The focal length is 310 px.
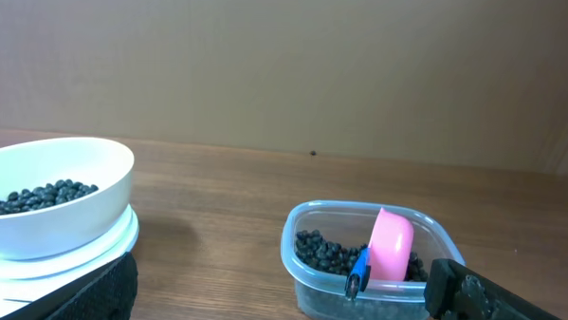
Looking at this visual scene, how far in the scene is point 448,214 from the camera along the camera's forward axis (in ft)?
1.528

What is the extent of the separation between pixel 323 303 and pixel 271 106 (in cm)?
41.4

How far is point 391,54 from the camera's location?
1.791 ft

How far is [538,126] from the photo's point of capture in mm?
582

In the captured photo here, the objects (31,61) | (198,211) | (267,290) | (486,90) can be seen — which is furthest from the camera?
(31,61)

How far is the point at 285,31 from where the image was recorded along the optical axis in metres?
0.542

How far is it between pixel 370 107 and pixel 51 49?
24.37 inches

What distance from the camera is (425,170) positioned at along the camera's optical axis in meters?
0.599

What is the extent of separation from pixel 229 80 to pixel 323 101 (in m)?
0.185

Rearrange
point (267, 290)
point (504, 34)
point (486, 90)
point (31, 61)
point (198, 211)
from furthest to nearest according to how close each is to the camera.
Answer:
point (31, 61) → point (486, 90) → point (504, 34) → point (198, 211) → point (267, 290)

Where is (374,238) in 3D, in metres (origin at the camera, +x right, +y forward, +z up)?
(0.083, 0.280, -0.072)

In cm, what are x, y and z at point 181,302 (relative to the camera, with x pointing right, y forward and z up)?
(-10.0, 29.9, -13.8)

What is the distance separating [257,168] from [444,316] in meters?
0.485

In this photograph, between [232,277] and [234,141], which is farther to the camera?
[234,141]

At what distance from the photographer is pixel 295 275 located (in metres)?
0.252

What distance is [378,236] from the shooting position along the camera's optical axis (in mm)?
280

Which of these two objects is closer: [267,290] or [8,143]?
[267,290]

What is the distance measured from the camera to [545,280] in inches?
13.90

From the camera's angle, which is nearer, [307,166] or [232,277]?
[232,277]

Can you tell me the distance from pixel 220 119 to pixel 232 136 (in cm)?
4.3

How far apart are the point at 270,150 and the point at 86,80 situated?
389 millimetres

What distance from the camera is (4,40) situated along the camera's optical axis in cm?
58.4

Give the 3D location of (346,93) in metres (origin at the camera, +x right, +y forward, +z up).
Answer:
(0.118, 0.580, 0.125)
